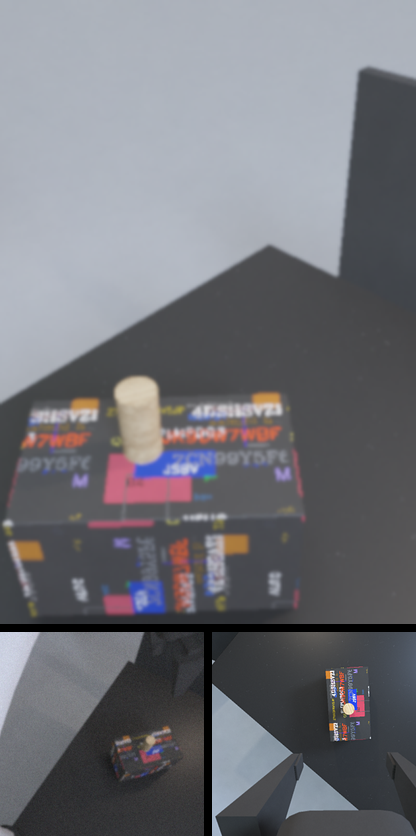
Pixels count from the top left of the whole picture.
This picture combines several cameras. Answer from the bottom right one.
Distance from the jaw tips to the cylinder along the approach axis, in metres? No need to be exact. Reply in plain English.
Along where the gripper points, the separation between its tips and the cylinder is 0.24 metres.

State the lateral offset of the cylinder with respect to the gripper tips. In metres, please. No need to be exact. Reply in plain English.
Lining my fingers up with the cylinder takes a sideways move of 0.01 metres right.

